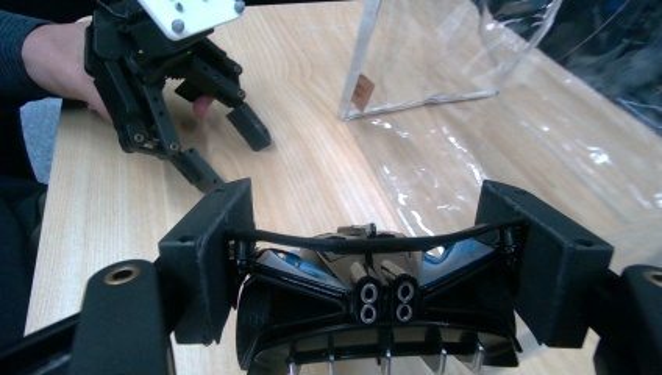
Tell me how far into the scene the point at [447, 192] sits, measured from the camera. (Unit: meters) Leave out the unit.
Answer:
0.294
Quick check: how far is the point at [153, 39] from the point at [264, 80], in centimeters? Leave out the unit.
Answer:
17.3
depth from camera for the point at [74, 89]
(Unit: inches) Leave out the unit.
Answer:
9.8
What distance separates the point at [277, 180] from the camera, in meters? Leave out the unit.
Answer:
0.283
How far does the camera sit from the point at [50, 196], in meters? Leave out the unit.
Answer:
0.251
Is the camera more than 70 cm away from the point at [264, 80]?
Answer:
no
